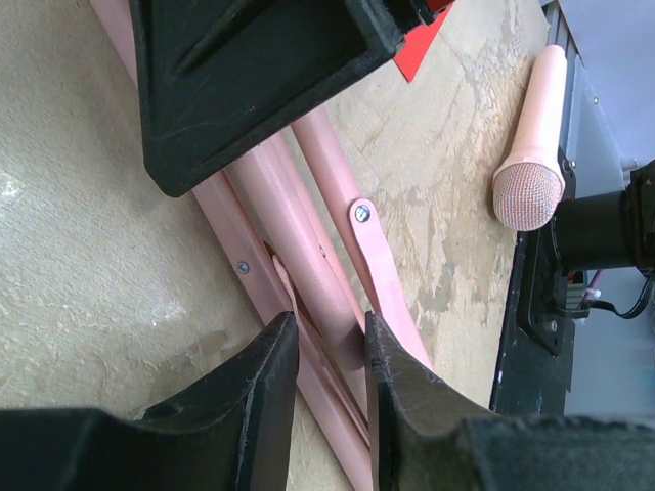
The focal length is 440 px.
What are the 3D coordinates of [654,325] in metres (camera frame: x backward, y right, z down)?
(-0.621, 0.489, 0.120)

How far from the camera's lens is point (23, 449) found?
0.032 meters

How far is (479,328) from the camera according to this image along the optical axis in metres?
0.292

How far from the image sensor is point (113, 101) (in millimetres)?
144

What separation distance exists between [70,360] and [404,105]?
0.211 meters

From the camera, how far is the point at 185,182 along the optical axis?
0.398ft

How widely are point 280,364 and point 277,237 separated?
0.140 feet

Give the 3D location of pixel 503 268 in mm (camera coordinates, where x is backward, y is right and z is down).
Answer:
(-326, 134, 17)

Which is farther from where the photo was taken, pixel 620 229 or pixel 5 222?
pixel 620 229

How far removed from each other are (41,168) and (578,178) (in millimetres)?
490

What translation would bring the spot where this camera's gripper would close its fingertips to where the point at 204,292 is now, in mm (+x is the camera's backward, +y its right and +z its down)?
(-9, -44, -9)

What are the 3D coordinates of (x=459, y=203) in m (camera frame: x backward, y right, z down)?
(-0.292, 0.089, -0.029)

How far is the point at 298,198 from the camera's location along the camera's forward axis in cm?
13.6

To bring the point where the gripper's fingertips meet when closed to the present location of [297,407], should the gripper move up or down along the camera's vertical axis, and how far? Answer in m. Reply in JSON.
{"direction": "down", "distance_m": 0.040}

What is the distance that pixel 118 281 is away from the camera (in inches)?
5.45

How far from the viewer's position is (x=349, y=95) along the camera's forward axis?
0.225m

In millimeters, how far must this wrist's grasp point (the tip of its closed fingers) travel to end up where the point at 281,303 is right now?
18

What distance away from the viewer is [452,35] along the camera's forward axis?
31.4 cm

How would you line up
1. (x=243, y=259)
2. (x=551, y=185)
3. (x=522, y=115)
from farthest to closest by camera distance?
(x=522, y=115), (x=551, y=185), (x=243, y=259)

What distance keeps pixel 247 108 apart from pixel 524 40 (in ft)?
1.371

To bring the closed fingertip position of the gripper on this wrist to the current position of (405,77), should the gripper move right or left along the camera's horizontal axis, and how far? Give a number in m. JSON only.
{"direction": "right", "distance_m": 0.046}

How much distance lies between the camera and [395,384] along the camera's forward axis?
0.085 m

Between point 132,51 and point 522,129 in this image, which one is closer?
point 132,51

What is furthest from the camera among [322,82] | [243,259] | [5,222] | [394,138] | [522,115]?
[522,115]

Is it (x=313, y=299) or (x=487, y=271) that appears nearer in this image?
(x=313, y=299)

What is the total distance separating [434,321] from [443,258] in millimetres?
41

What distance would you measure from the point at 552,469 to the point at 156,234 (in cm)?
14.1
